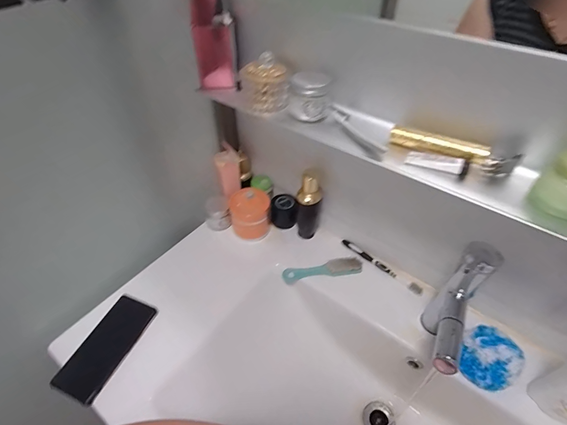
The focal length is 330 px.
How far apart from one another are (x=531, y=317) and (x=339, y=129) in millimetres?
446

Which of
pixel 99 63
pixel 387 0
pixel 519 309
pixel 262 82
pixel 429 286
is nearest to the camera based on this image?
pixel 99 63

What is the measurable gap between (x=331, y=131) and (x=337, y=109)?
4.0 cm

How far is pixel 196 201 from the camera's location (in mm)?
722

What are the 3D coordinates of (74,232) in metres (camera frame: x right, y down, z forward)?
(-0.375, 0.035, 0.596)

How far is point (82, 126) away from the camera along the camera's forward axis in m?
0.471

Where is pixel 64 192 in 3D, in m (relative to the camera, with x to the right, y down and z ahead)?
(-0.356, -0.032, 0.540)

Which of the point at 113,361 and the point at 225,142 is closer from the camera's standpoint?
the point at 113,361

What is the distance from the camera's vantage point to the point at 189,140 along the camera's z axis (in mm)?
626

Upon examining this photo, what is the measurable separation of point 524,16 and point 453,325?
29.27 inches

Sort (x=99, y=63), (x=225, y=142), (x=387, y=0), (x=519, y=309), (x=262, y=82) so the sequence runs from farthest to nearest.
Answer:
(x=387, y=0)
(x=225, y=142)
(x=519, y=309)
(x=262, y=82)
(x=99, y=63)

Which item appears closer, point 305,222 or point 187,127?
point 187,127

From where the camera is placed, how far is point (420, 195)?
25.84 inches

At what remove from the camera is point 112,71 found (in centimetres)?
43.1

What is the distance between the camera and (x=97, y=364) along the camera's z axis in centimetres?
53.0

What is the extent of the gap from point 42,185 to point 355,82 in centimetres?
51.9

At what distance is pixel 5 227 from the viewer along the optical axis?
20.54 inches

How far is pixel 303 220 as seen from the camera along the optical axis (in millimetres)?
730

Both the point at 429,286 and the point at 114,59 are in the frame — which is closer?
the point at 114,59

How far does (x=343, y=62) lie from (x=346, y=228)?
1.124 ft

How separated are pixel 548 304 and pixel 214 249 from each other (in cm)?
60.8

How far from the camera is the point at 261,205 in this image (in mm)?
677

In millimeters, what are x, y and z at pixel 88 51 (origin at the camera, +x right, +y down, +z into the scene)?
(-220, -182, 374)
